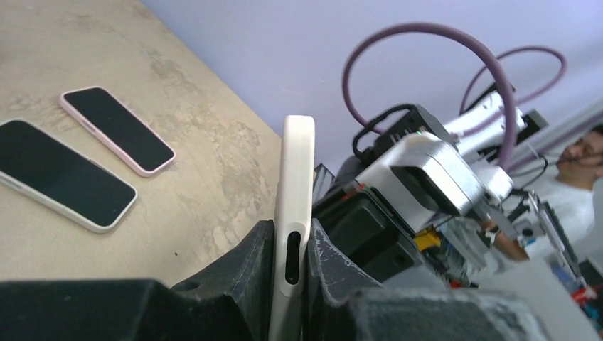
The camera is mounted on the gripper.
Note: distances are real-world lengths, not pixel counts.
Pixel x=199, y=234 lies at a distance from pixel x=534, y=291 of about 309.1 cm.
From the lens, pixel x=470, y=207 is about 17.1 cm away.
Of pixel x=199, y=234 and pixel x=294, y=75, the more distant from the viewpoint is pixel x=294, y=75.
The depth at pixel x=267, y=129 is 76.7 cm.
